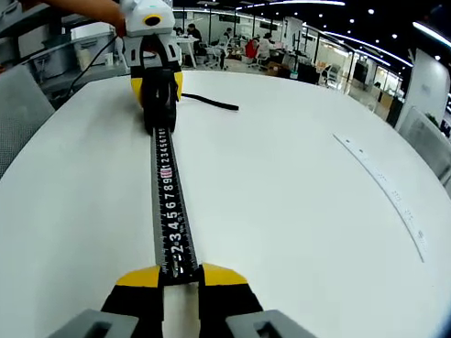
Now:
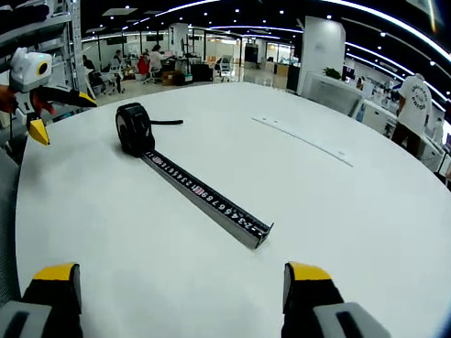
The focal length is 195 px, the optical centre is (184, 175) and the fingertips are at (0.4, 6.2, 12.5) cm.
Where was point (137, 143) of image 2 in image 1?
[152, 114]
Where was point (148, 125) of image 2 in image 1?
[169, 95]
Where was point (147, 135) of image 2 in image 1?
[168, 107]
